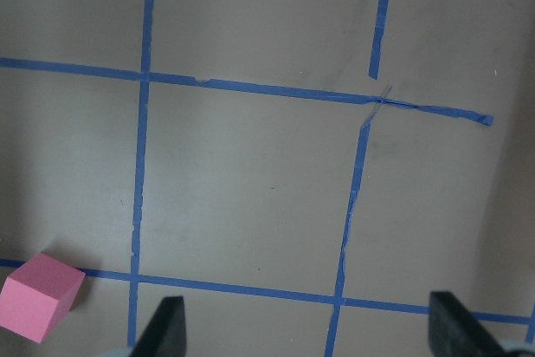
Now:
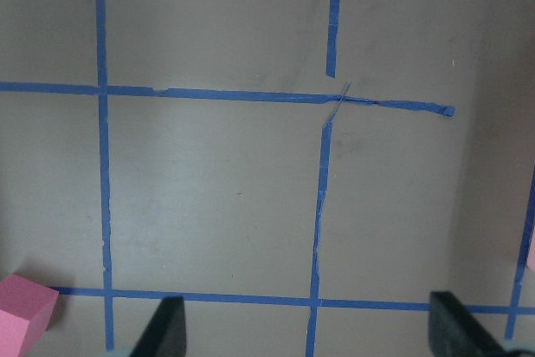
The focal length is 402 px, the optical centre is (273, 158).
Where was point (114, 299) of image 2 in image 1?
[140, 284]
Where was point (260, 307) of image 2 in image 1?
[283, 302]
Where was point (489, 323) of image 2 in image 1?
[508, 332]
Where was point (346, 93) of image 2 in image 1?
[387, 95]
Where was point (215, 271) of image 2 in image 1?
[242, 263]
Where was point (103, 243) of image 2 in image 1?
[133, 228]
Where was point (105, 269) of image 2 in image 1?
[133, 253]
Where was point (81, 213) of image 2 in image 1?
[114, 197]
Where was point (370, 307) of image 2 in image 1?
[392, 309]
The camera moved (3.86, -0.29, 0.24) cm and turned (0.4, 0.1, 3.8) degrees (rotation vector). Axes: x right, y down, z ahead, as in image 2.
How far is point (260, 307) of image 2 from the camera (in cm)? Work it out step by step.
Same point in image 1: (283, 302)
Lens distortion: small
Without the rotation = (283, 302) rotated by (-0.4, -0.1, -3.8) degrees = (292, 304)
Disparity in x = 292 − 260 = 32 px
Pixels from centre = 292 − 273 = 19 px
Depth = (focal length × move right − pixels from centre × move ahead) ÷ disparity = (402 × 3.86 − 19 × 0.24) ÷ 32 = (1551.72 − 4.56) ÷ 32 = 1547.16 ÷ 32 = 48.3 cm
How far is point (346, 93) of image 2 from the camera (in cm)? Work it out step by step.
Same point in image 1: (387, 95)
Lens distortion: small
Without the rotation = (387, 95) rotated by (-0.4, -0.1, -3.8) degrees = (382, 91)
Disparity in x = 382 − 346 = 36 px
Pixels from centre = 382 − 273 = 109 px
Depth = (focal length × move right − pixels from centre × move ahead) ÷ disparity = (402 × 3.86 − 109 × 0.24) ÷ 36 = (1551.72 − 26.16) ÷ 36 = 1525.56 ÷ 36 = 42.4 cm
